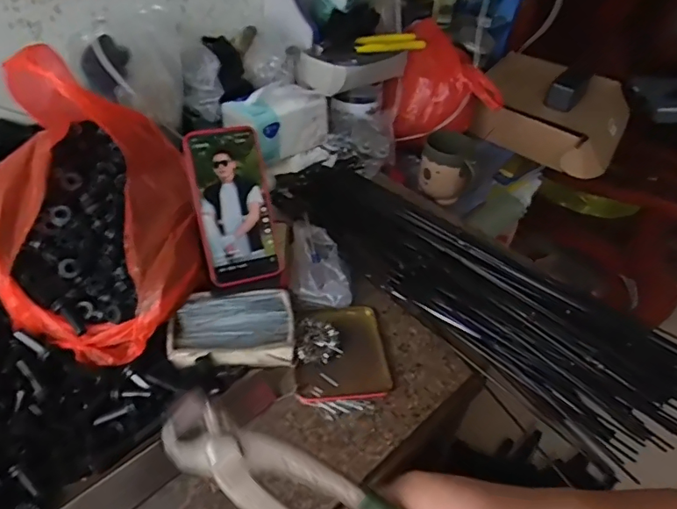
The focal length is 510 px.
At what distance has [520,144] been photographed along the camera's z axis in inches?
41.37

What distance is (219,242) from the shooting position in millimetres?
545

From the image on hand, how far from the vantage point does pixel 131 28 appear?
2.254 feet

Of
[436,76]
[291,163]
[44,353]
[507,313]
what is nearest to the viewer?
[44,353]

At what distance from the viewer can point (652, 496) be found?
1.093ft

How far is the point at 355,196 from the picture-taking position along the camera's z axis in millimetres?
723

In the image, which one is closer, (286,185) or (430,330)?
(430,330)

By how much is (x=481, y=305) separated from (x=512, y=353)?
0.209 feet

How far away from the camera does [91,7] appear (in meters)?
0.703

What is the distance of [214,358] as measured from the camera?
515 mm

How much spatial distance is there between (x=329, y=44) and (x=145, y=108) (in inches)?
12.94

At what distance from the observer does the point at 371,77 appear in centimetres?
90.6

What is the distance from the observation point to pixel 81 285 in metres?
0.496

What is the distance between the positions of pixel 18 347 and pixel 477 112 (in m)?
0.852

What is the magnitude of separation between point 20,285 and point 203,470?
0.371 meters

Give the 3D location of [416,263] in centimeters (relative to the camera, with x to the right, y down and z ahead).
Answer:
(9.6, 1.1, 62.8)

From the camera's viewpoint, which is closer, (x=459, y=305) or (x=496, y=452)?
(x=459, y=305)

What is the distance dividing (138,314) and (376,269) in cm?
29.7

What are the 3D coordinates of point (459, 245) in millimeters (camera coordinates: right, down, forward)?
(150, -11, 632)

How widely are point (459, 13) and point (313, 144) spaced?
65.2 centimetres

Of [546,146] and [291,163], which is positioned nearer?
[291,163]

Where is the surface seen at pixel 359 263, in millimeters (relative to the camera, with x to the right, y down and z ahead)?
(27, 12, 676)

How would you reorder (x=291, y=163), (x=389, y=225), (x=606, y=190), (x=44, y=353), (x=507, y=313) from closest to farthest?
(x=44, y=353)
(x=507, y=313)
(x=389, y=225)
(x=291, y=163)
(x=606, y=190)
